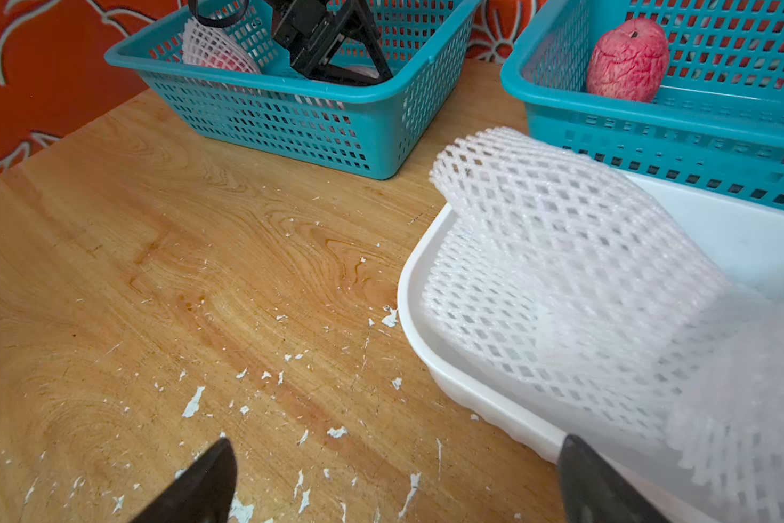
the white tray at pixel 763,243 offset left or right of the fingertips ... right: 19.9 centimetres
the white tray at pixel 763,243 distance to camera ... 19.6 centimetres
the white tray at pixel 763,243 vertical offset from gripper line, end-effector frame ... up: 0.4 centimetres
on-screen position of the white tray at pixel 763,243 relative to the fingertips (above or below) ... above
